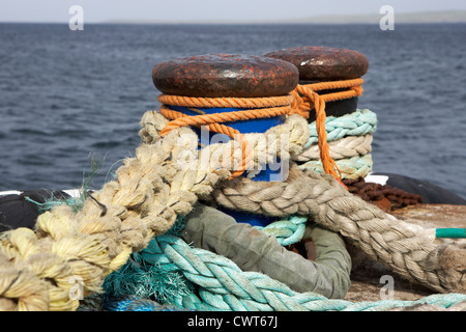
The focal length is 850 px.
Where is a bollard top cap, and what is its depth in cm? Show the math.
Position in the image: (226, 76)
Edge pixels: (152, 76), (298, 76)
Size in the image = 298 - 152 = 146 px
Actual size: about 36.0 cm
Distance from the camera = focal length * actual size / size in the image = 850 * 36.0 / 146 = 209.6 cm
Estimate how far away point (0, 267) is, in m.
1.493
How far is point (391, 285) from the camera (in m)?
2.224
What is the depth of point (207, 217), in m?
2.031
